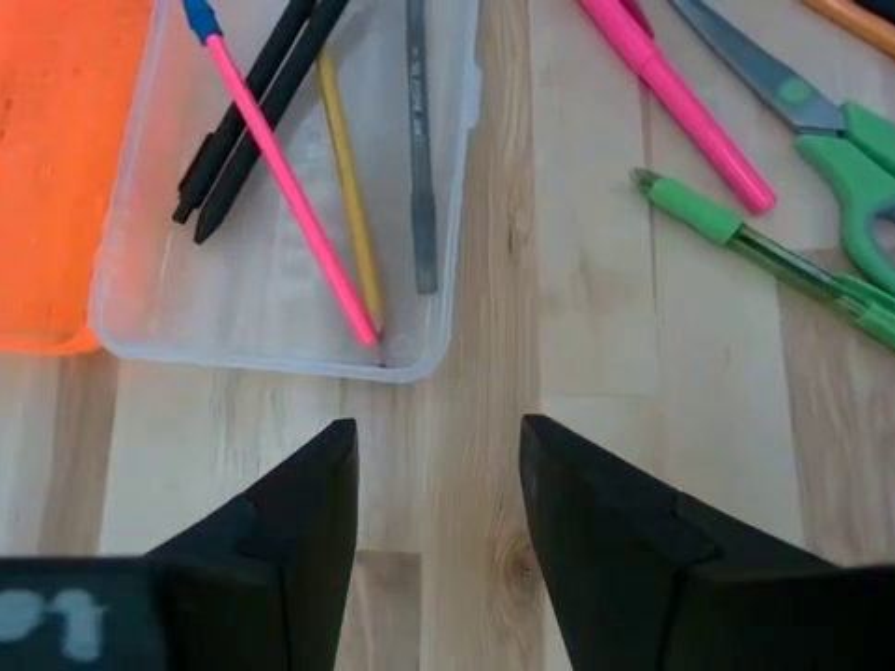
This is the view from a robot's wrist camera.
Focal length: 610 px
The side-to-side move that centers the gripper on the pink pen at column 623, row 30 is 8 cm to the right.
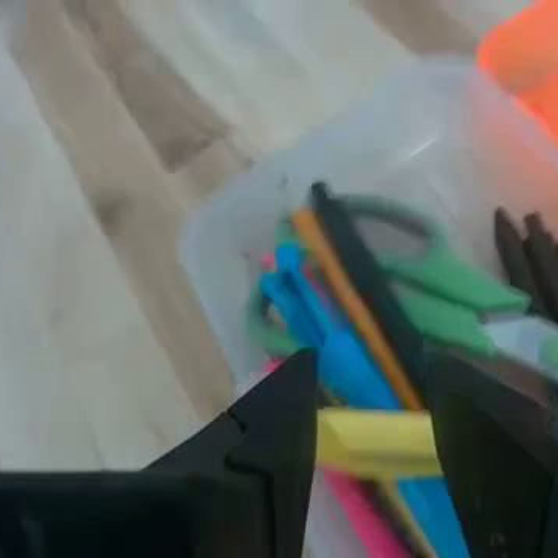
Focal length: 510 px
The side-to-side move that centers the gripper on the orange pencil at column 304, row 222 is 2 cm to the left.
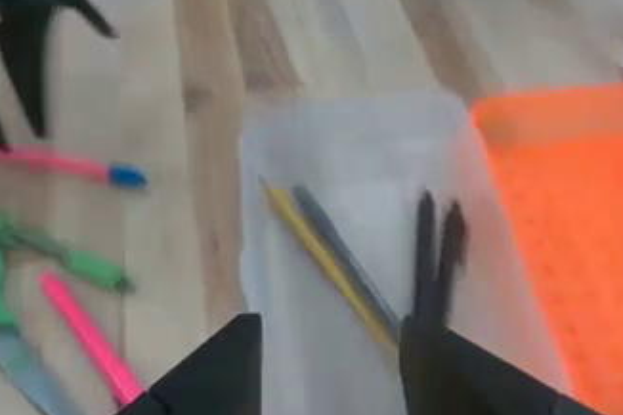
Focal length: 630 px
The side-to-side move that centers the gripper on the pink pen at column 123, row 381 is 9 cm to the left.
